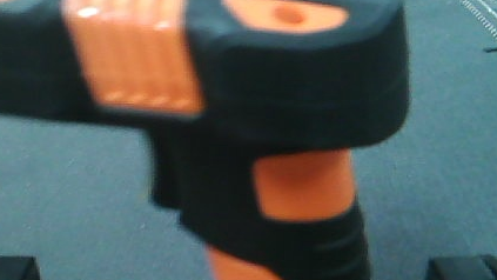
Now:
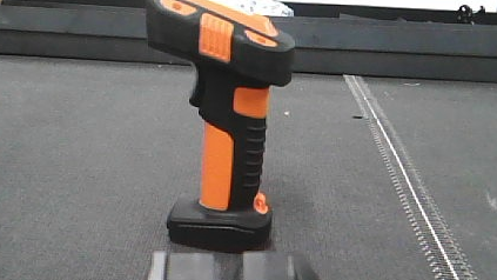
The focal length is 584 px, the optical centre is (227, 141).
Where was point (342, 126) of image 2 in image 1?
[473, 74]
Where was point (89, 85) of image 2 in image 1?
hidden
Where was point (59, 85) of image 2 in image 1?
hidden
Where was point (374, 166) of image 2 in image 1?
out of view
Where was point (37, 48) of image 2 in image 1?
hidden
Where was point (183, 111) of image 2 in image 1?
hidden
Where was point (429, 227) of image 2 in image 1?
out of view
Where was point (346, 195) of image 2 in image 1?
out of view
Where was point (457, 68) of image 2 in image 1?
out of view
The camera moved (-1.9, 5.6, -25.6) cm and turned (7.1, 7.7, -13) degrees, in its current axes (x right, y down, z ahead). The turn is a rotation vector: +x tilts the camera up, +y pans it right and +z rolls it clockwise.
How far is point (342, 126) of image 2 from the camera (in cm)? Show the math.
Same point in image 1: (473, 74)
Lens distortion: small
With the camera's turn undone = (473, 74) rotated by (-7.1, -7.7, 13) degrees = (386, 193)
Shift in y = 193 − 126 = 67 px
Pixels from centre = 193 − 141 = 52 px
Depth = (focal length × move down − pixels from centre × move ahead) ÷ shift = (584 × 5.6 − 52 × (-25.6)) ÷ 67 = (3270.4 − (-1331.2)) ÷ 67 = 4601.6 ÷ 67 = 68.7 cm
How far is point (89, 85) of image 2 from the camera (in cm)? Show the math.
Same point in image 1: hidden, so can't triangulate
Depth by eye ≈ 80.7 cm
